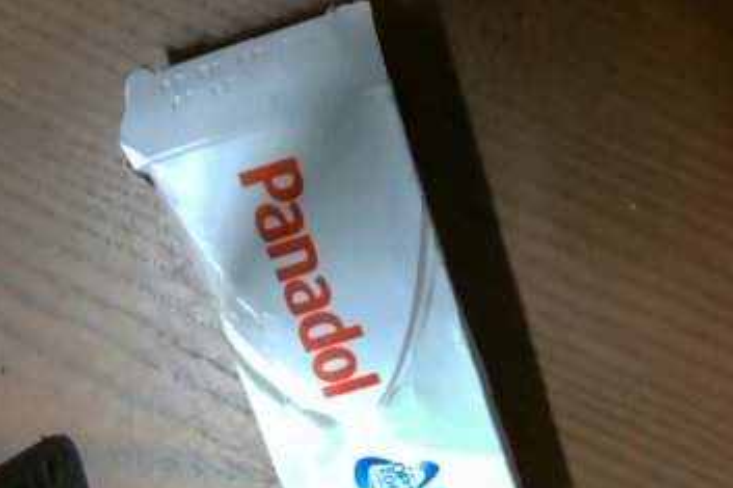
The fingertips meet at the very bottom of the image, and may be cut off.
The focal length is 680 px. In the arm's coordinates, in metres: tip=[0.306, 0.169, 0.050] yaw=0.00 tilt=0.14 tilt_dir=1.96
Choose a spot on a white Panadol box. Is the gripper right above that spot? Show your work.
White Panadol box: pixel (347, 391)
Going straight down, the gripper lands at: (423, 363)
Gap right in the picture ≈ -0.015 m
Gap up in the picture ≈ -0.006 m
Picture right, in the arm's axes = (cos(yaw), sin(yaw)) = (cos(0.00), sin(0.00)) = (1.000, 0.000)
Picture up, in the arm's axes = (-sin(yaw), cos(yaw)) = (0.000, 1.000)
Move = gap right × picture right + gap up × picture up = -0.015 × (1.000, 0.000) + (-0.006) × (0.000, 1.000) = (-0.015, -0.006) m
Goal = tip + move = (0.306, 0.169) + (-0.015, -0.006) = (0.291, 0.163) m
Distance to move = √((-0.015)² + (-0.006)²) = 0.016 m
Lined up (within 0.02 m)? 0.016 < 0.02, so yes
